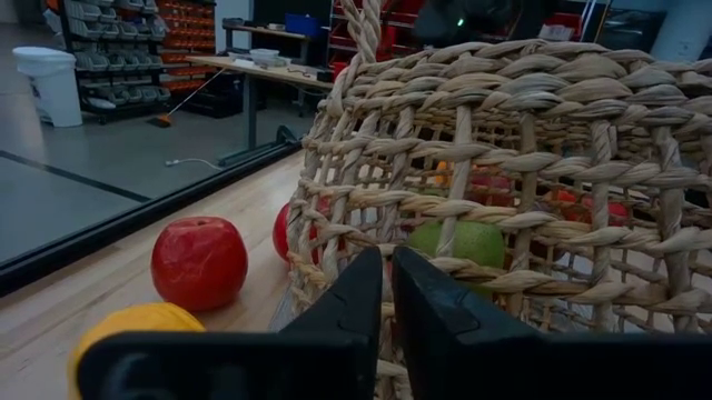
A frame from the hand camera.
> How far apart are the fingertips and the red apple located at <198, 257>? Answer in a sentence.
The separation between the fingertips and the red apple located at <198, 257> measures 8.8 inches.
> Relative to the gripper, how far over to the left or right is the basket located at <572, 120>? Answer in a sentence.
With respect to the gripper tips, the lateral displacement of the basket located at <572, 120> is 2.7 inches right.
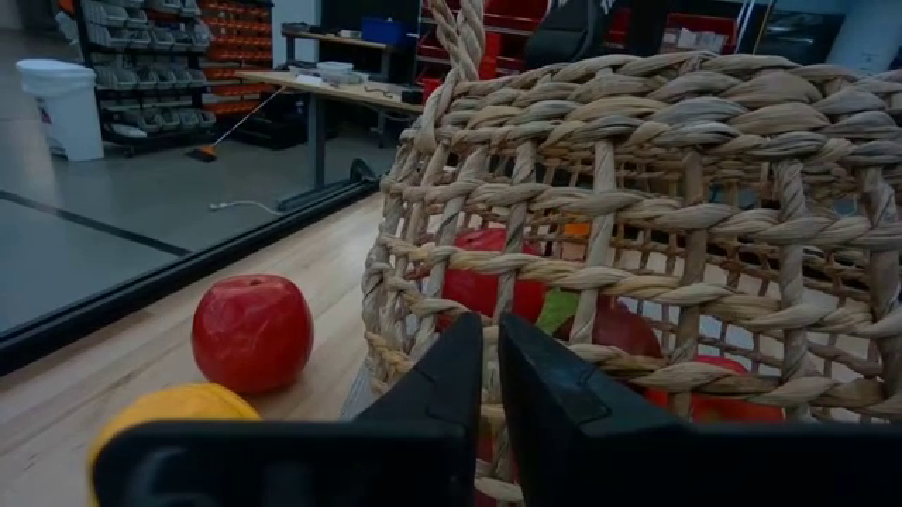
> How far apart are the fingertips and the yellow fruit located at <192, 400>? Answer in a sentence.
The separation between the fingertips and the yellow fruit located at <192, 400> measures 6.8 inches.
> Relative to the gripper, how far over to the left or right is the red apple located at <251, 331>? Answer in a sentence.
With respect to the gripper tips, the lateral displacement of the red apple located at <251, 331> is 5.7 inches left.
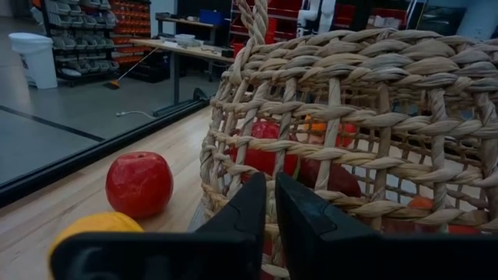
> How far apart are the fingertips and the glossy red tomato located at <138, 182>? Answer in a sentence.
The separation between the fingertips and the glossy red tomato located at <138, 182> measures 9.3 inches.
